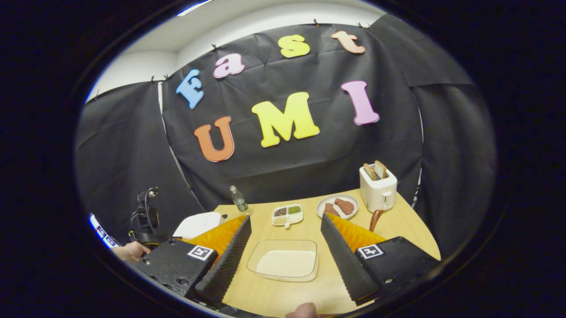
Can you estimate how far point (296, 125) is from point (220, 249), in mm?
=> 831 millimeters
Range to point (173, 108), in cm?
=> 81.3 centimeters
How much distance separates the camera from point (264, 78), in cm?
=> 78.0 centimeters
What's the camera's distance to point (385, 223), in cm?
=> 40.7 centimeters
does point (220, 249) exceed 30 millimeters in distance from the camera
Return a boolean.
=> true
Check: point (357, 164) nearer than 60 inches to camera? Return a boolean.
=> true
